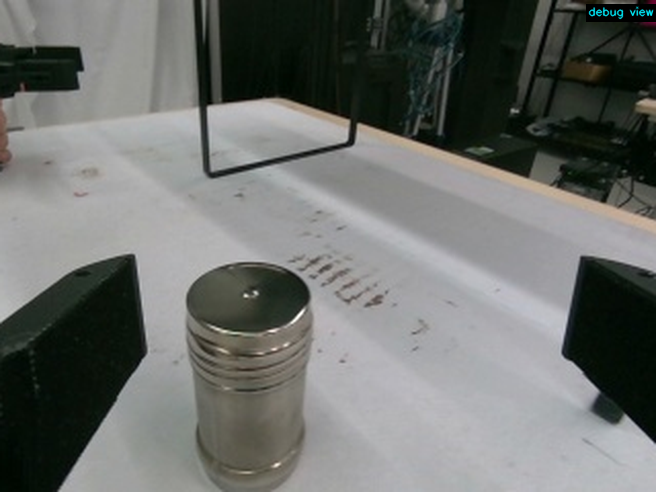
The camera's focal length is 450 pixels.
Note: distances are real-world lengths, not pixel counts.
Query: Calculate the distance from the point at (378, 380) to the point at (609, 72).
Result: 3007 mm
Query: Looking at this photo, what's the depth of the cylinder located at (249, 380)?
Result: 136 mm
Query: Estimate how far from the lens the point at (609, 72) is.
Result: 2563 mm
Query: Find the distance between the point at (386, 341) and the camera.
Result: 247 mm
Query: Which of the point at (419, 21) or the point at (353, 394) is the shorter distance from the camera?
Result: The point at (353, 394)
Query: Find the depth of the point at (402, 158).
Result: 511 mm
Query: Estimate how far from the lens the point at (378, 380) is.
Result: 222 mm
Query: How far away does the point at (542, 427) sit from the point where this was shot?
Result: 205 mm
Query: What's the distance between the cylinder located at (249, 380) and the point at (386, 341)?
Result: 125 mm
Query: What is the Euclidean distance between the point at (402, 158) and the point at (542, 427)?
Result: 356 mm
